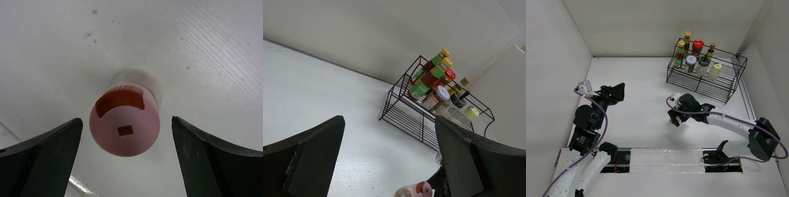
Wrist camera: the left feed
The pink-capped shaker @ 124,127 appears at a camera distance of 105 mm.
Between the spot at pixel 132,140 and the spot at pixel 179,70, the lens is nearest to the spot at pixel 132,140.
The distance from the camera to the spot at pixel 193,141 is 96 mm.
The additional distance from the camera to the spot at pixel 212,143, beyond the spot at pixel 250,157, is 31 mm.
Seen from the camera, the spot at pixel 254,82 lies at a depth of 191 mm.
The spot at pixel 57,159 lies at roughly 101 mm from the camera.
